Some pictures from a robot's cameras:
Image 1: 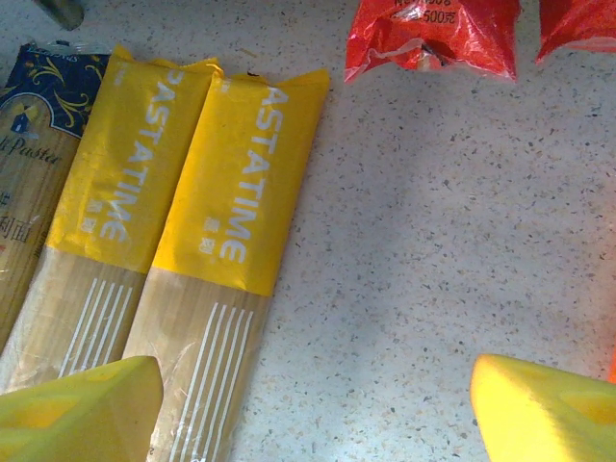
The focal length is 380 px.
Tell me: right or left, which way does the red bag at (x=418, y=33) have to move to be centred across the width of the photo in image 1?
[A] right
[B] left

B

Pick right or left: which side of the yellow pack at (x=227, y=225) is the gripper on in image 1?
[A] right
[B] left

A

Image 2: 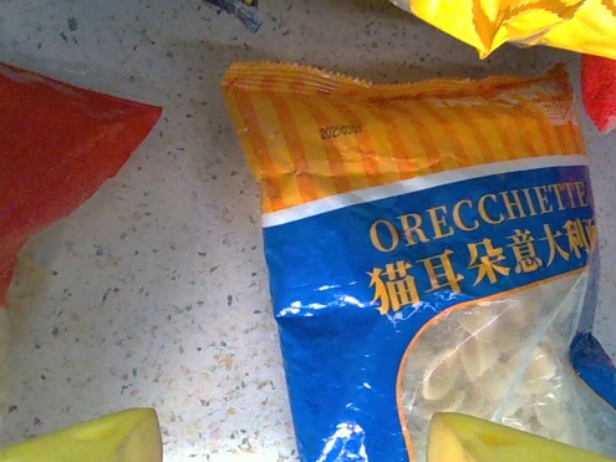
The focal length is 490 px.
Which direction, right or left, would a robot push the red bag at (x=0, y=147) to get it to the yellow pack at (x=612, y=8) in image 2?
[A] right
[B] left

A

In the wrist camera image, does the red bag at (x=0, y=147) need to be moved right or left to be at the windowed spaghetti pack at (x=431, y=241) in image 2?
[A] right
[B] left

A

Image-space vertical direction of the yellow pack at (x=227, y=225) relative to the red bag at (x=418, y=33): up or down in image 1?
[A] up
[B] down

B

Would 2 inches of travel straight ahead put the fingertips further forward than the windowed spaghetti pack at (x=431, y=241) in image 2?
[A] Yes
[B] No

B

